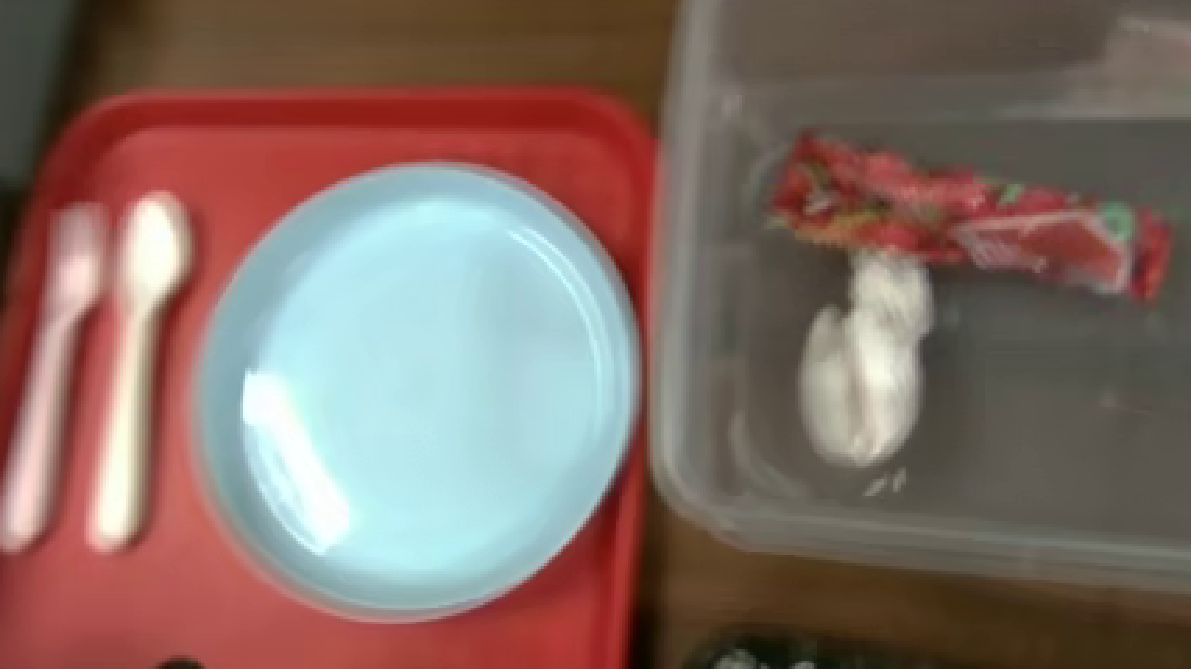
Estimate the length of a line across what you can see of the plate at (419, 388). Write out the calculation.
True span ≈ 18.5 cm
Edges: (416, 165), (416, 617)
Span in the image = 617 - 165 = 452 px
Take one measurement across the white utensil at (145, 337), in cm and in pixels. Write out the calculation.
True span ≈ 16.1 cm
Edges: (122, 547), (162, 192)
Span in the image = sqrt((162 - 122)^2 + (547 - 192)^2) = 357 px
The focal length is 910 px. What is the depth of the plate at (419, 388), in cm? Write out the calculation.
Depth = focal length * true span / span in the image = 910 * 18.5 / 452 = 37.2 cm
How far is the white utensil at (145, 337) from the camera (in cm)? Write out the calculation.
Depth = focal length * true span / span in the image = 910 * 16.1 / 357 = 41.0 cm
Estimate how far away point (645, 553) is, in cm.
34.6
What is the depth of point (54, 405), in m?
0.409
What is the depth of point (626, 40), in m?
0.399
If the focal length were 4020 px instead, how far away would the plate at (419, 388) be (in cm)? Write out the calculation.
Depth = focal length * true span / span in the image = 4020 * 18.5 / 452 = 164.5 cm
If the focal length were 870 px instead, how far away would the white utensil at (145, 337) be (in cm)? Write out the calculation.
Depth = focal length * true span / span in the image = 870 * 16.1 / 357 = 39.2 cm
